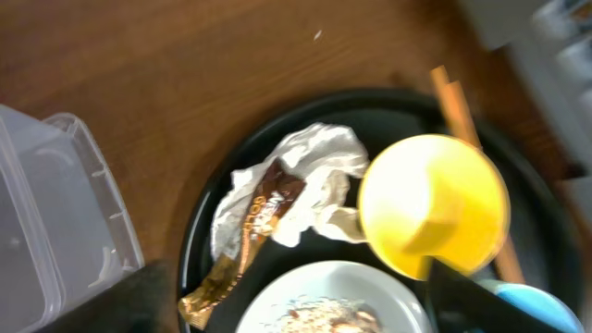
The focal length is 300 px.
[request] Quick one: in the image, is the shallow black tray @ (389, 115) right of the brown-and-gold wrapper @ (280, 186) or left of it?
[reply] right
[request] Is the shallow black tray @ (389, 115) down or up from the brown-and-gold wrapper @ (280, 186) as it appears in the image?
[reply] up
